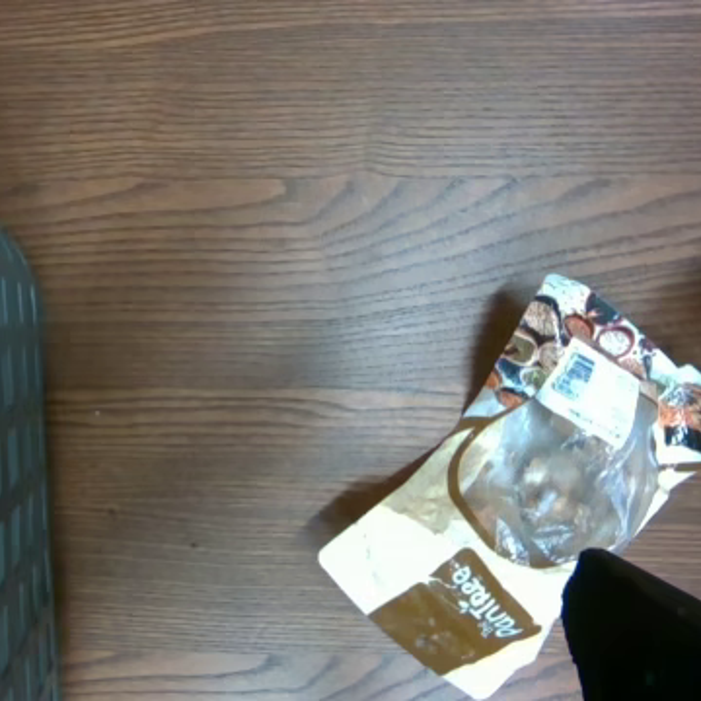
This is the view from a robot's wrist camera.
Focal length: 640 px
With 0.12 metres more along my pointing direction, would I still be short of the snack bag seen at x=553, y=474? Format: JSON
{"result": true}
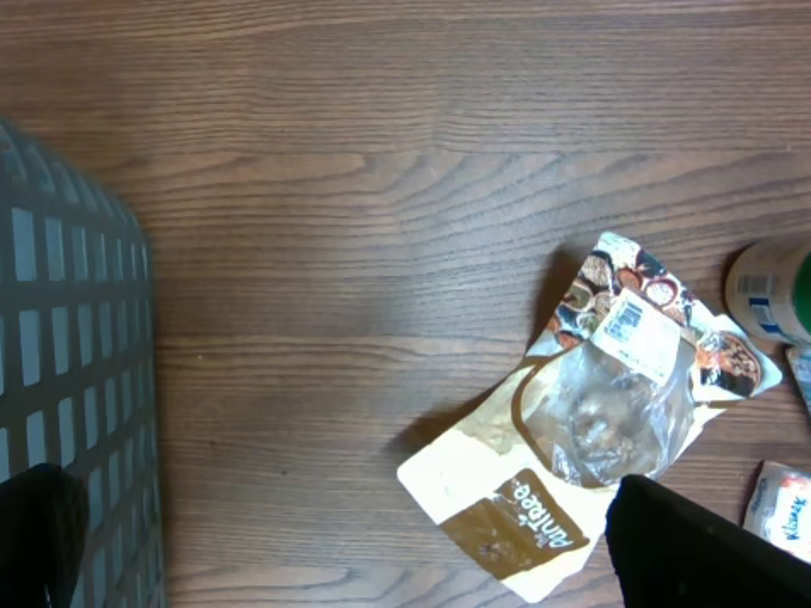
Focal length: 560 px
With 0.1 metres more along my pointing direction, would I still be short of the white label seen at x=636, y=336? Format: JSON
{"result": true}
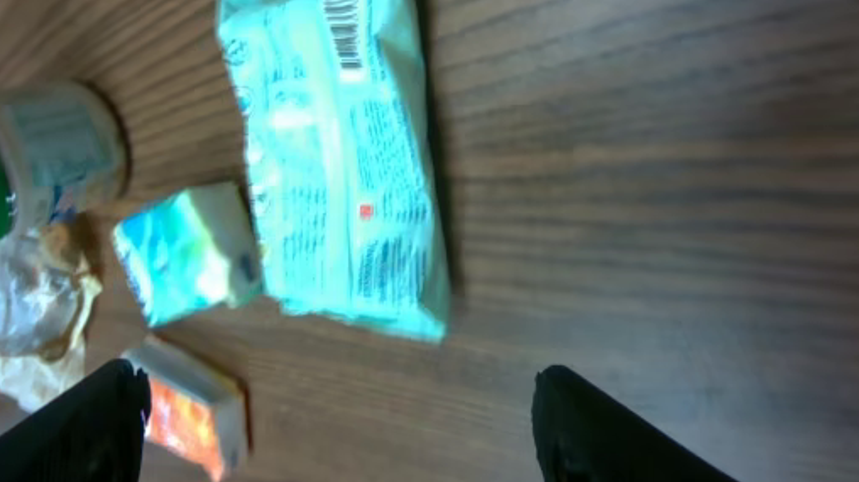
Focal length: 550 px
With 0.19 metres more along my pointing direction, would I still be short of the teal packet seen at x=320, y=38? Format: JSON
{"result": false}
